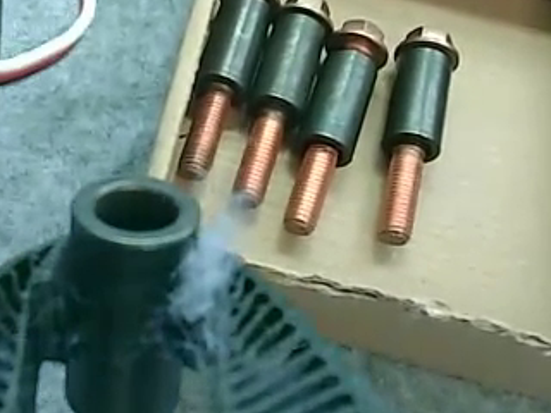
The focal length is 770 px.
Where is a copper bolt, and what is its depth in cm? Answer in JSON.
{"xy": [405, 164], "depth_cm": 23.7}
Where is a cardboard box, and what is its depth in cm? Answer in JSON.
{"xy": [548, 277], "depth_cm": 23.7}
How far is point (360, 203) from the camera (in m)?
0.241
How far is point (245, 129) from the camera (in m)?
0.248
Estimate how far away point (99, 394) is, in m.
0.110
